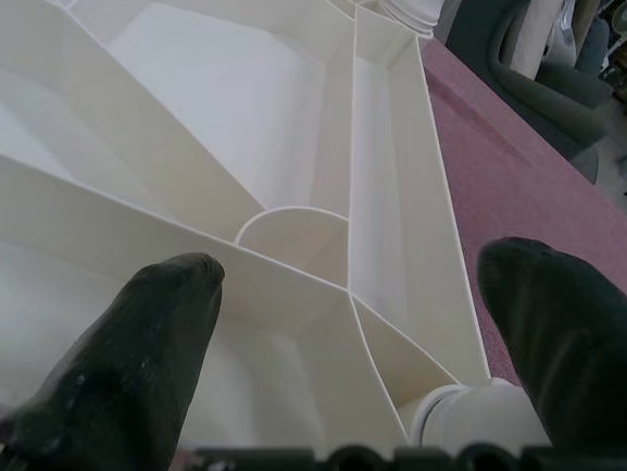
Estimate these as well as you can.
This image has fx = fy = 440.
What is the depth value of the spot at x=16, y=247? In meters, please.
0.114
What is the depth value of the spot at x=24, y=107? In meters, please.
0.149
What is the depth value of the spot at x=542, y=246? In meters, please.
0.088
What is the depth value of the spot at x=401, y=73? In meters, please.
0.299
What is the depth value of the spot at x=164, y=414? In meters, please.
0.070
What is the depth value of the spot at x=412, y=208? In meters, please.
0.204
